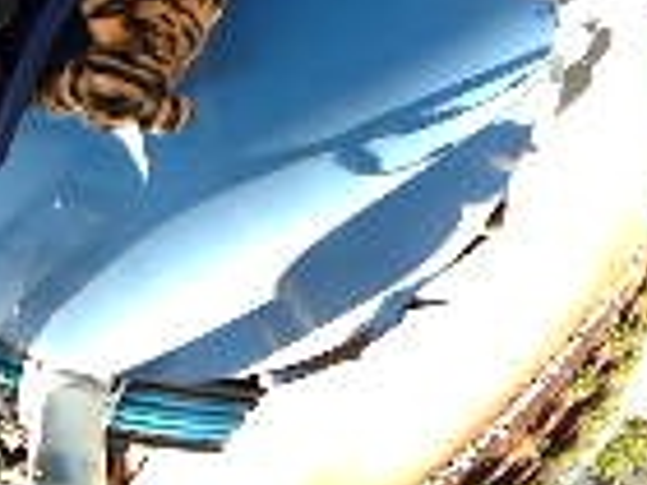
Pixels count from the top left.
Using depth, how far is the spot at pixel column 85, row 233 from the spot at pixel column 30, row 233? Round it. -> 6 cm
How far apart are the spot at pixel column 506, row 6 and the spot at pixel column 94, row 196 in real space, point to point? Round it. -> 59 cm
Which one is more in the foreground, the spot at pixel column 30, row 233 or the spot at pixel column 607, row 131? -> The spot at pixel column 30, row 233
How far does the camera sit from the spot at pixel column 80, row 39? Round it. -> 20 cm
